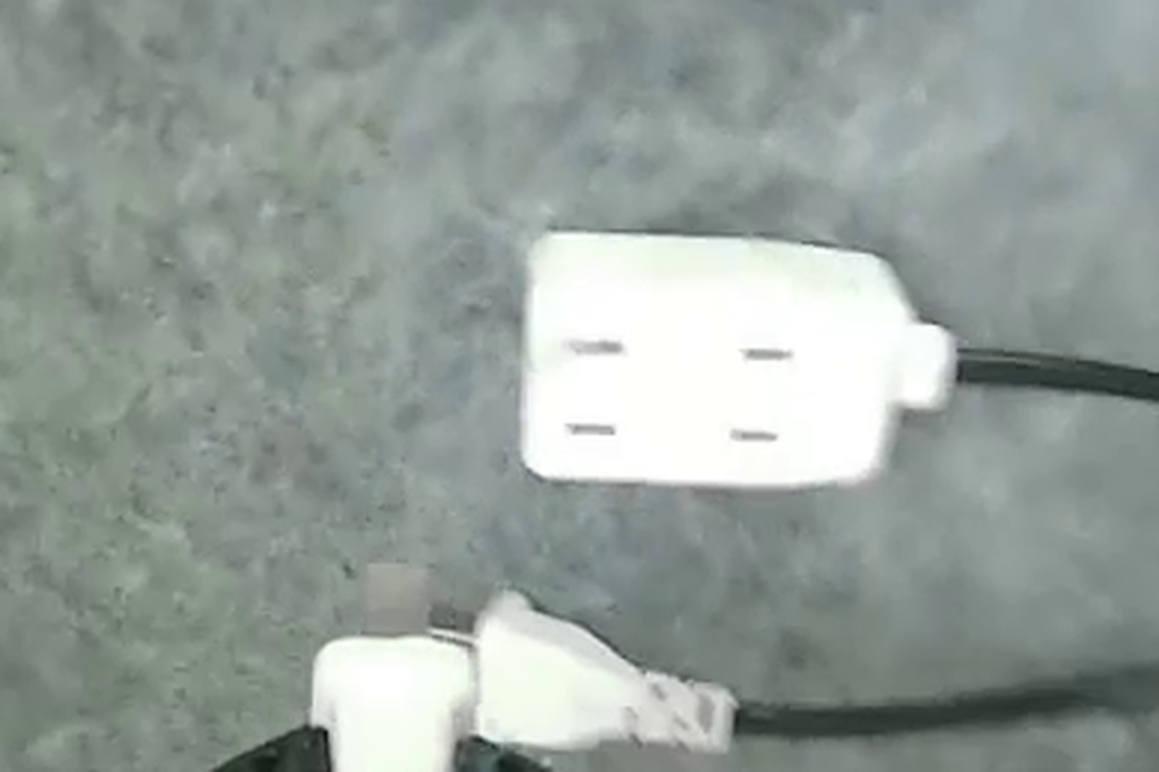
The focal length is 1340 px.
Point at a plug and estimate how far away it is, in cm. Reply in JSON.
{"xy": [710, 362], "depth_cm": 18.1}
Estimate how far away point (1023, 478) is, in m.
0.203
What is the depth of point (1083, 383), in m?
0.196
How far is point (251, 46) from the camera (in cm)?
18.4
